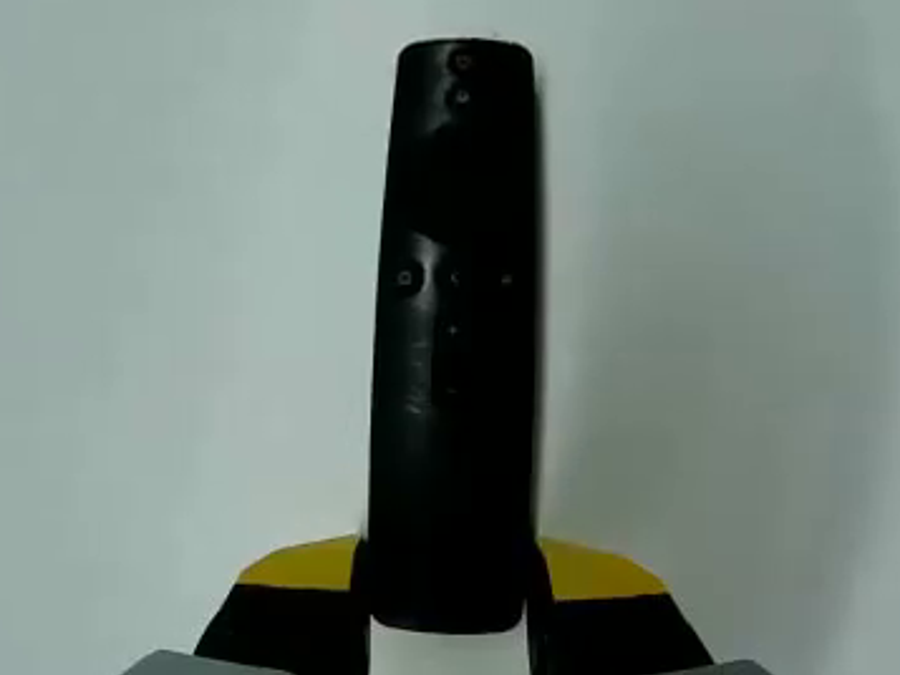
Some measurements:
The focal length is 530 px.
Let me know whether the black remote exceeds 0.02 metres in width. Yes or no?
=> Yes
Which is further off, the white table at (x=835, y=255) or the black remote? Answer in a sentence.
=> Out of the white table and the black remote, the one further from the camera is the white table.
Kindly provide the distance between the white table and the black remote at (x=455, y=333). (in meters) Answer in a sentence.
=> The real-world distance between the white table and the black remote is approximately 0.120 metres.
